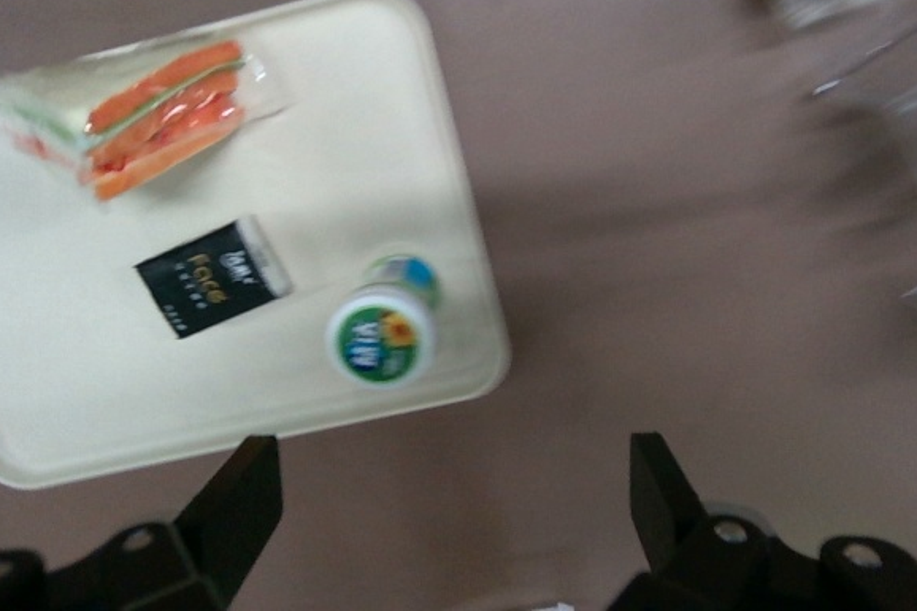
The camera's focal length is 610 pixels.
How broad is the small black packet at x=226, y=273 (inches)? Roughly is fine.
2 in
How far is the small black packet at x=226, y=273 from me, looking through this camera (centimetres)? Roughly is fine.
36 cm
